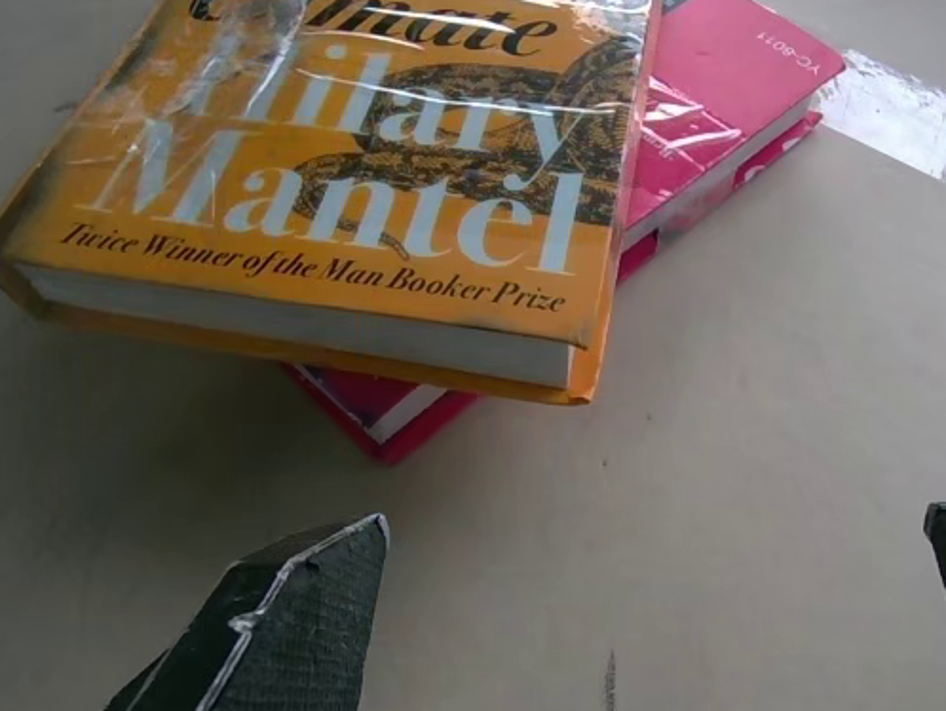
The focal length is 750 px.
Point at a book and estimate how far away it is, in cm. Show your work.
Pixel: (356, 183)
Endpoints: (76, 113), (625, 203)
Span in the image = √((625 - 76)² + (203 - 113)²) = 556 px
Physical span ≈ 15.6 cm
Distance from the camera = focal length × physical span / span in the image = 750 × 15.6 / 556 = 21.0 cm
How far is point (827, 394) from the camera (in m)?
0.246
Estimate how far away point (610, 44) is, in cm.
22.7
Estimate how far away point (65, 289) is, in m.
0.187
